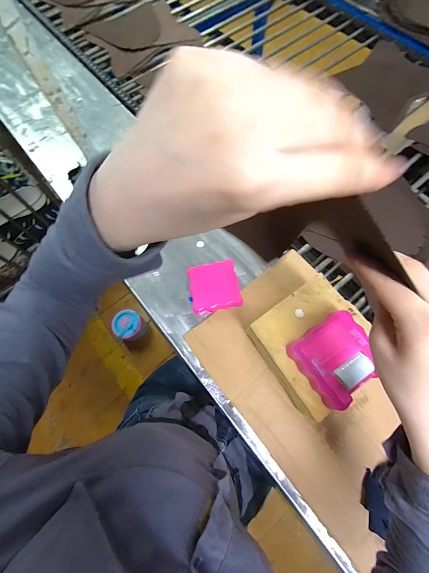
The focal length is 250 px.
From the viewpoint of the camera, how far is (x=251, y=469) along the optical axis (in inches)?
19.03

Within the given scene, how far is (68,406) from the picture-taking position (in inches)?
43.87

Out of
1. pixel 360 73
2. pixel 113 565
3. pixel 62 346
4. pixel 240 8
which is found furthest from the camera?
pixel 240 8

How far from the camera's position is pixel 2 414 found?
0.626ft

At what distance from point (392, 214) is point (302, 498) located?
631 mm

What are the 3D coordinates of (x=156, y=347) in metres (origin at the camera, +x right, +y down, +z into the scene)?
(-0.276, 0.289, 1.189)

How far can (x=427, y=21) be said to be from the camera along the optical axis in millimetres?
779

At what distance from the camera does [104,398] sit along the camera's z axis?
1.140 meters

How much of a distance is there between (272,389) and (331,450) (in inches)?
5.47

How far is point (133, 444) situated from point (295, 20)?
51.76 inches

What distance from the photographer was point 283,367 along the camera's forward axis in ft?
1.280

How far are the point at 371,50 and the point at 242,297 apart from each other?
921mm

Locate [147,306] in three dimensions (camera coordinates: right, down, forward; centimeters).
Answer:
(-14.4, 4.3, 53.3)

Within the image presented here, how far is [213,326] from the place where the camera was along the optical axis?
0.517 m

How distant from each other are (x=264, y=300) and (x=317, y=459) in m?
0.297

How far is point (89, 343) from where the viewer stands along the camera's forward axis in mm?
1184

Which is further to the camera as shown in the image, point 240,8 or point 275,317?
point 240,8

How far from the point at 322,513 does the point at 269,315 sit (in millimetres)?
337

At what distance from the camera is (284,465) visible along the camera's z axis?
43.8 centimetres

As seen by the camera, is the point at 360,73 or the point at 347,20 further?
the point at 347,20

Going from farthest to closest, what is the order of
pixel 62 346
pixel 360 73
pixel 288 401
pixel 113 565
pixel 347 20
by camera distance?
1. pixel 347 20
2. pixel 360 73
3. pixel 288 401
4. pixel 62 346
5. pixel 113 565

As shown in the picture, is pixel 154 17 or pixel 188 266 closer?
pixel 188 266

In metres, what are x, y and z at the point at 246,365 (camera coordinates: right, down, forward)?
(0.062, 0.157, 0.491)
